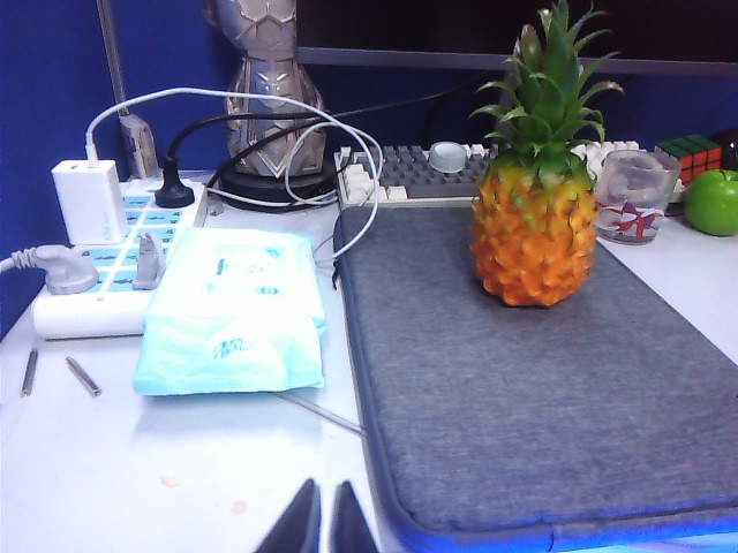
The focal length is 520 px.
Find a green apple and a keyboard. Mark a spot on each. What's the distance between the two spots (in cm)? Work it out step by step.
Green apple: pixel (710, 196), depth ≈ 62.1 cm
Keyboard: pixel (411, 183), depth ≈ 63.7 cm
Gap across the image ≈ 35.3 cm
Depth gap = 63.7 - 62.1 = 1.6 cm
Straight-line distance = √(gap across the image² + depth gap²) = √(35.3² + 1.6²) = 35.3 cm
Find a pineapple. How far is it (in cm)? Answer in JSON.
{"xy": [534, 207], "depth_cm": 38.6}
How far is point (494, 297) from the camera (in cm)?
44.7
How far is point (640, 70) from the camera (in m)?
0.62
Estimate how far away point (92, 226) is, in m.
0.47
